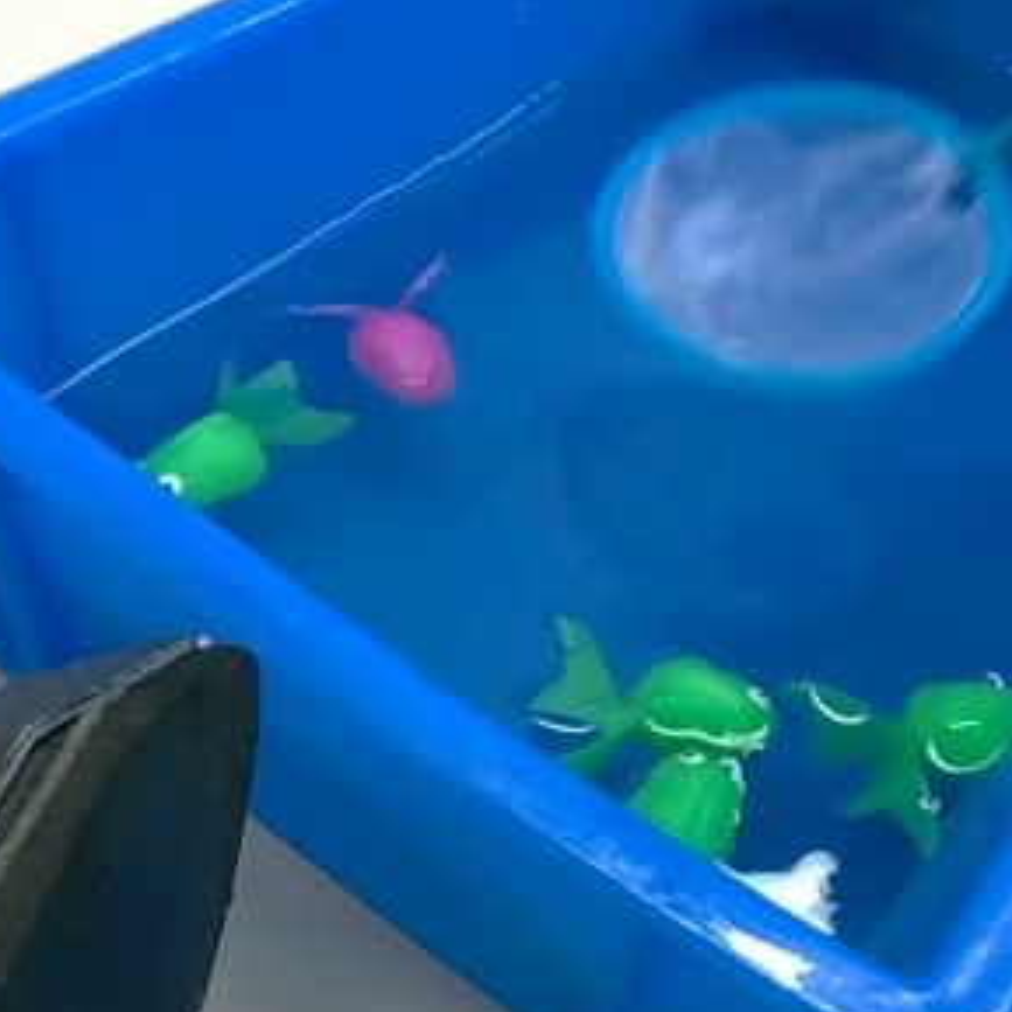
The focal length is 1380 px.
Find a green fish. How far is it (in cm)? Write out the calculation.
Location: (684, 709)
Edges: (548, 687), (755, 752)
Apparent size = √((755 - 548)² + (752 - 687)²) = 217 px
Real size ≈ 3.7 cm
Depth = focal length · real size / apparent size = 1380 · 3.7 / 217 = 23.5 cm
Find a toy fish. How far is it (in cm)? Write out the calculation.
Location: (964, 726)
Edges: (908, 698), (914, 845)
Apparent size = √((914 - 908)² + (845 - 698)²) = 147 px
Real size ≈ 2.5 cm
Depth = focal length · real size / apparent size = 1380 · 2.5 / 147 = 23.5 cm
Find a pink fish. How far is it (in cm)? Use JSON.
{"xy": [393, 348], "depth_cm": 24.5}
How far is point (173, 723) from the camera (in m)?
0.08
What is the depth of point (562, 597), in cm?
24.3
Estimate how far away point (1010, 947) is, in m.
0.14
